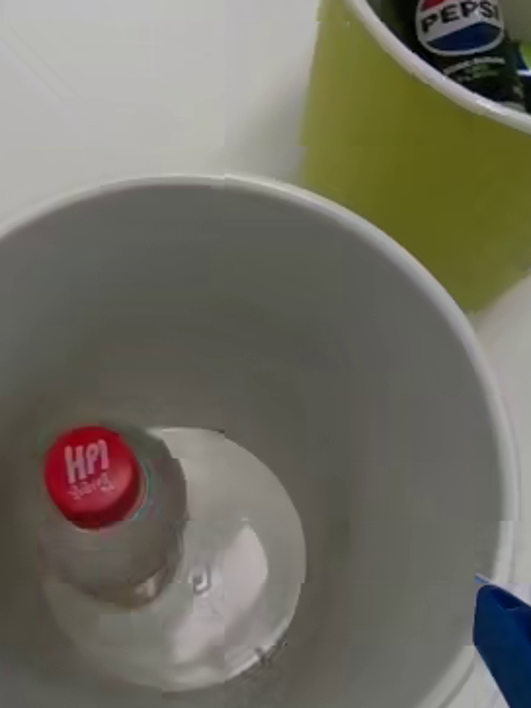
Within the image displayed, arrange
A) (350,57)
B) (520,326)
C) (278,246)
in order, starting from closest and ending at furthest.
(278,246) → (350,57) → (520,326)

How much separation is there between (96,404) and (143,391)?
0.027 m

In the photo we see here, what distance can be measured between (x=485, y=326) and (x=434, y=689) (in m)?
0.340

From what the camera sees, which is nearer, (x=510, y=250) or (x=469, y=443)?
(x=469, y=443)

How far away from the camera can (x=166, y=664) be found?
0.396 metres

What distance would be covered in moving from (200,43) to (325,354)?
0.338m

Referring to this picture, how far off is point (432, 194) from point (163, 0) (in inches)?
12.83

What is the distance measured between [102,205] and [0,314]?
5.8 cm

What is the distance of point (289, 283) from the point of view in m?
0.315

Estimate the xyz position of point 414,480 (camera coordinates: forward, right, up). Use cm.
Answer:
(30.1, 5.7, -4.9)

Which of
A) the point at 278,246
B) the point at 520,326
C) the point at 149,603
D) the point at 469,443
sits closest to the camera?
the point at 469,443

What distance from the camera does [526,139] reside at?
0.313 meters

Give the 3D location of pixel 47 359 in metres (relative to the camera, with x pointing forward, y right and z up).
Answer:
(0.330, -0.096, -0.003)

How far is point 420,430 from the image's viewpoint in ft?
0.971

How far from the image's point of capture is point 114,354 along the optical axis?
0.360 m

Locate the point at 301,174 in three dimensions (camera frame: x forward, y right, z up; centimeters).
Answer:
(52.4, 2.3, 11.9)

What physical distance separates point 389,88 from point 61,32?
33.4 centimetres

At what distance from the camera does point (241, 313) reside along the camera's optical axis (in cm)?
34.3

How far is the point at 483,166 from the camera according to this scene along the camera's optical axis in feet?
1.116

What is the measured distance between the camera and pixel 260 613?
1.348ft

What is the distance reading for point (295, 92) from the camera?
1.855 ft

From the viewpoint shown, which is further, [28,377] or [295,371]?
[295,371]

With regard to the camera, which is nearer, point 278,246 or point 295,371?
point 278,246
